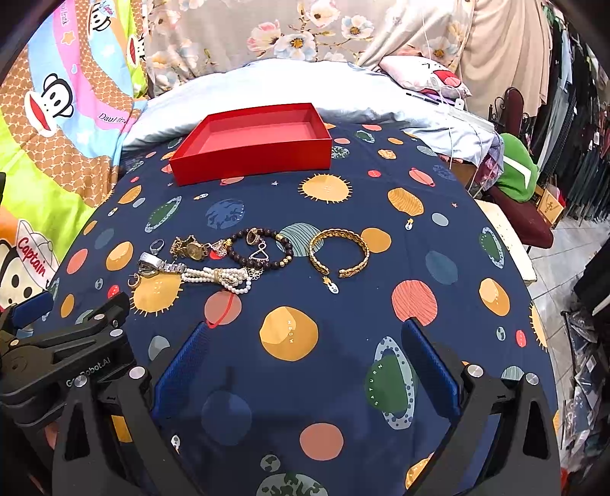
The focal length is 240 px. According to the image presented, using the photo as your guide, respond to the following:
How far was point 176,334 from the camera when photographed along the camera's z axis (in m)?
0.178

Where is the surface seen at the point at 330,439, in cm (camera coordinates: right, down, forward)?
(1.7, 12.7, 12.8)

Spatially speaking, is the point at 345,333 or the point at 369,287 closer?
the point at 345,333

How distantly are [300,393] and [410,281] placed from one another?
142 mm

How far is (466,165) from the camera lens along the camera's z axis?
21.86 inches

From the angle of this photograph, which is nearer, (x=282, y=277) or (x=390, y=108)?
(x=282, y=277)

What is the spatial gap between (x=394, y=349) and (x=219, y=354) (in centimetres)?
14.0

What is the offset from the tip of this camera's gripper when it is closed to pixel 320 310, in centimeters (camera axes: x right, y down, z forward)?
(1.0, 0.8, 6.6)

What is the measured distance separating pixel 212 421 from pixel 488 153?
1.014 metres

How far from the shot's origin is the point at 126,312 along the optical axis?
0.128 meters

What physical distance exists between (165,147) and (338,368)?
58.3 cm

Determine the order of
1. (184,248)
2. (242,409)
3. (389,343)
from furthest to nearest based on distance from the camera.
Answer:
(184,248), (389,343), (242,409)

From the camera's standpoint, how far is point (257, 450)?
0.122 meters

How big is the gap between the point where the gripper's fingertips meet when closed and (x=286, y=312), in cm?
6.8

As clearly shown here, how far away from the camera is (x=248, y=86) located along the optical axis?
681mm

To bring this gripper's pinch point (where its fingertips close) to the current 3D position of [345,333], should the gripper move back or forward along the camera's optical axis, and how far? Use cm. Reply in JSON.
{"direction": "forward", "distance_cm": 5.2}

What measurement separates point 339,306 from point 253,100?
1.932ft

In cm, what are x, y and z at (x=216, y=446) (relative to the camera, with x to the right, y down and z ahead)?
(-6.5, 13.7, 12.1)

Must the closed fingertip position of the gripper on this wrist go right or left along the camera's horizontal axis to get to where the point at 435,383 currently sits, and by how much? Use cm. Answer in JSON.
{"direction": "right", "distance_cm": 4.9}

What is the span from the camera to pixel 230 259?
0.759ft

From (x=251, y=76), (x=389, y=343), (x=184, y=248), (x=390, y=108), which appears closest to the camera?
(x=389, y=343)

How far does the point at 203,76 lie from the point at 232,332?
4.356ft

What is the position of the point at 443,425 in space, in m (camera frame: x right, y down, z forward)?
(0.106, 0.130, 0.124)

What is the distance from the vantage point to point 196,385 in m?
0.151

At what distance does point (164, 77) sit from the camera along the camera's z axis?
0.828 meters

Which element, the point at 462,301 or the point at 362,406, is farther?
the point at 462,301

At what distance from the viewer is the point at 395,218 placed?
0.268 metres
